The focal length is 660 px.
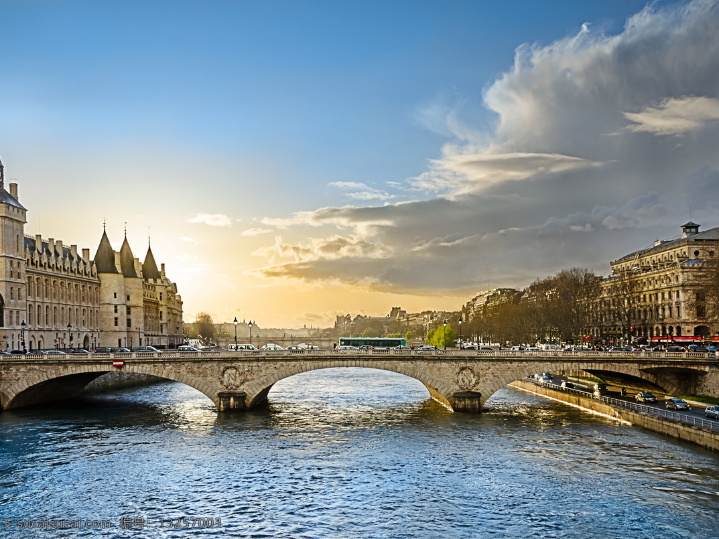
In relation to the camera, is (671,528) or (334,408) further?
(334,408)

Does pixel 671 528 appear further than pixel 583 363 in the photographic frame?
No

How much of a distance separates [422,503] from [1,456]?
2824 cm

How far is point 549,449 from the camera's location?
4390 cm

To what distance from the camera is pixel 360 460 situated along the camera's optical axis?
137 feet

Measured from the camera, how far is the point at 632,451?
42.4 m

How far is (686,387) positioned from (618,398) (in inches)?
250

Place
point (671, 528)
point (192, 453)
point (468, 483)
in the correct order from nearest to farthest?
point (671, 528)
point (468, 483)
point (192, 453)

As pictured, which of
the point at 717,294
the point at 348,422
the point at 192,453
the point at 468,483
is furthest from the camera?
the point at 717,294

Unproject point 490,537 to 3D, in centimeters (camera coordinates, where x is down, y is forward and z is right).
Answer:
(1165, 2861, 568)

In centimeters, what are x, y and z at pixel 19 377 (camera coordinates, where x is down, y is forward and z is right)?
(1018, 6195, -3203)

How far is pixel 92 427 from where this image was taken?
54.4 metres

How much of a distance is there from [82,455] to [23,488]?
7.63m

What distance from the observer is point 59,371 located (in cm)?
6105

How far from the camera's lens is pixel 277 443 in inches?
1832

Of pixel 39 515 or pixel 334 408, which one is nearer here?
pixel 39 515

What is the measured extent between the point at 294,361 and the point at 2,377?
2780 cm

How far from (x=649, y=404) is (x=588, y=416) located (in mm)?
5638

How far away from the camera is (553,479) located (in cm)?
3696

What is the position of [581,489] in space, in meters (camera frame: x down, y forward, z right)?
(11.70, 34.93, 11.77)

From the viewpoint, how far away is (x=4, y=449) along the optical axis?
44873 millimetres

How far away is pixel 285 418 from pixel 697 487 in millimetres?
33526

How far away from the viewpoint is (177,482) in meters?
37.1
